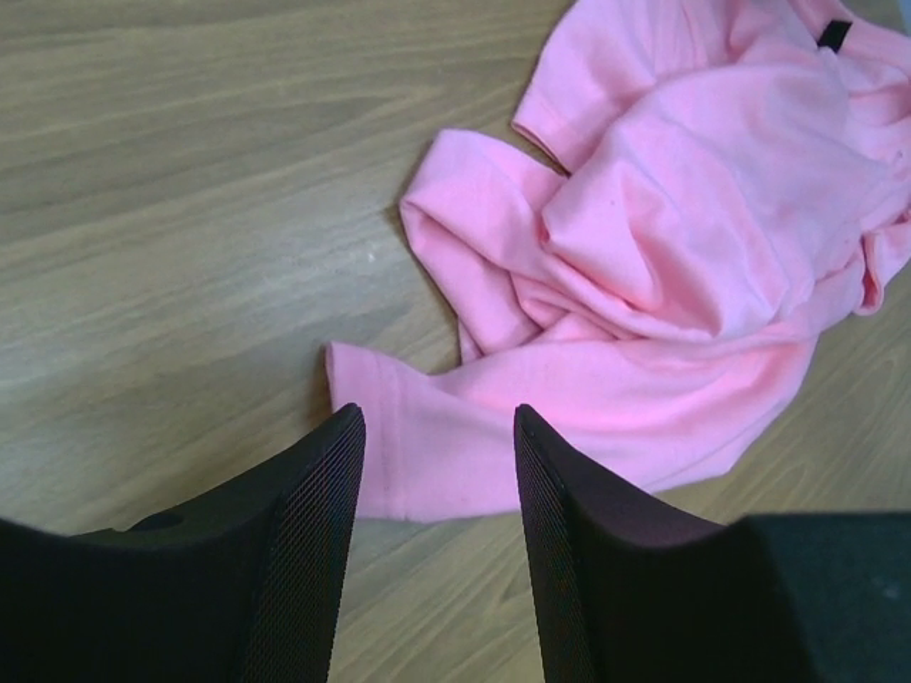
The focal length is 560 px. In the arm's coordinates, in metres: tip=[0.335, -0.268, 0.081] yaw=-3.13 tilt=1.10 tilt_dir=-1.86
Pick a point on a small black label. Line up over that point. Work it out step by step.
Small black label: pixel (834, 34)
Going straight down, the gripper lands at: (350, 414)
Offset right in the picture ≈ 0.348 m
Offset up in the picture ≈ 0.271 m
Picture right, in the arm's axes = (cos(yaw), sin(yaw)) = (cos(-3.13), sin(-3.13)) = (-1.000, -0.012)
Picture up, in the arm's axes = (-sin(yaw), cos(yaw)) = (0.012, -1.000)
Move = offset right × picture right + offset up × picture up = 0.348 × (-1.000, -0.012) + 0.271 × (0.012, -1.000) = (-0.345, -0.275) m
Target = tip + move = (0.335, -0.268) + (-0.345, -0.275) = (-0.010, -0.543) m
Distance to move = √((-0.345)² + (-0.275)²) = 0.441 m
Already lined up (within 0.02 m)? 0.441 ≥ 0.02, so no
